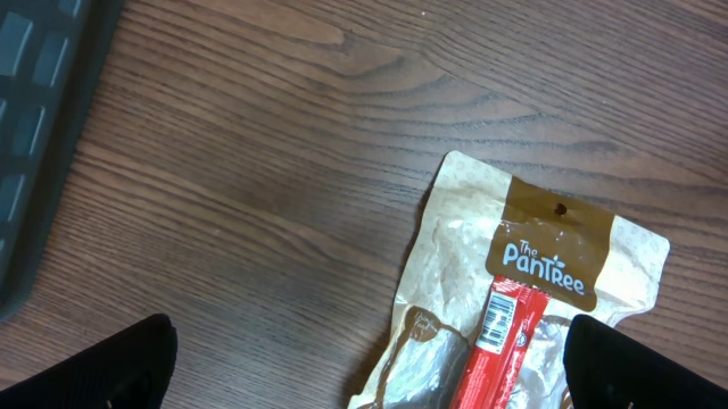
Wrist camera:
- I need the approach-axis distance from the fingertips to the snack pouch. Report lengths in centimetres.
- 12.0 centimeters
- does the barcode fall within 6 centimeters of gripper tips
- No
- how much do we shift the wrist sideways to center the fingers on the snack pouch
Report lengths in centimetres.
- Right: 8.3 centimeters
